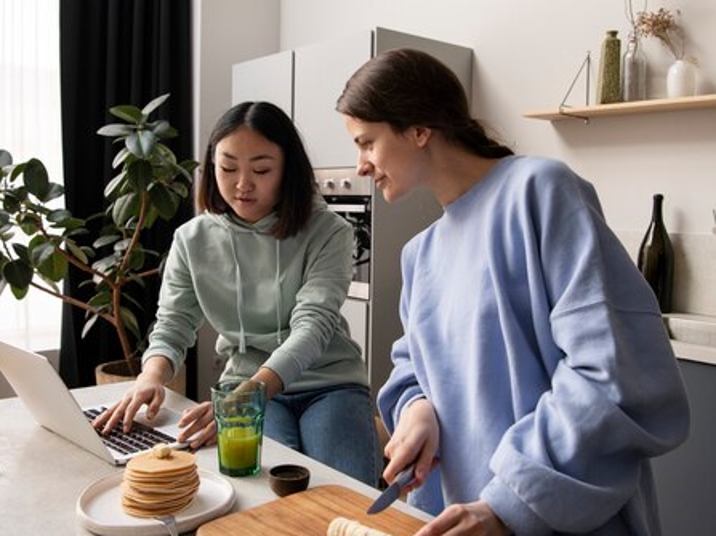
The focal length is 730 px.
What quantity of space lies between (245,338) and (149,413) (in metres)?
0.45

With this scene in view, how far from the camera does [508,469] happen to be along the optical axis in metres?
0.92

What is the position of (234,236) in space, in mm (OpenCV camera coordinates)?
(-321, -84, 1909)

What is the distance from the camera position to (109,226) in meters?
3.32

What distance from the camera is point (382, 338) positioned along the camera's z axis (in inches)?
122

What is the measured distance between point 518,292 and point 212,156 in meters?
1.08

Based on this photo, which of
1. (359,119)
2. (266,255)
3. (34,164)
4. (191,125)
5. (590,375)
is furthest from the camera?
(191,125)

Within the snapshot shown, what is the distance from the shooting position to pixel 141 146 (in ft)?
9.03

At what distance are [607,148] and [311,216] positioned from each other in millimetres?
1396

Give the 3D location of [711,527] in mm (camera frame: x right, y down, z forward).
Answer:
(975, 713, 2026)

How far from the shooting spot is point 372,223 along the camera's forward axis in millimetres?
2977

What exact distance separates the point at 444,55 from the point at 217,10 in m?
1.56

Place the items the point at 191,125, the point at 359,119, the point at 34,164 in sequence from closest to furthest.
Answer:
1. the point at 359,119
2. the point at 34,164
3. the point at 191,125

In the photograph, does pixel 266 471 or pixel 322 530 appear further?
pixel 266 471

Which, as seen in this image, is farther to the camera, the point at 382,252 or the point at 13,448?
the point at 382,252

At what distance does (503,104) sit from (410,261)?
200 cm

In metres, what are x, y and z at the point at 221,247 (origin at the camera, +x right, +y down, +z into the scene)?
(-0.35, -0.05, 1.91)

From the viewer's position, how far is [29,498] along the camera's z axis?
1.09m

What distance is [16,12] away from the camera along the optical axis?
135 inches

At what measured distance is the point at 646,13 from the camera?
99.9 inches

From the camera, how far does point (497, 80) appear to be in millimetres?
3104

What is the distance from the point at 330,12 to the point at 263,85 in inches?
27.8
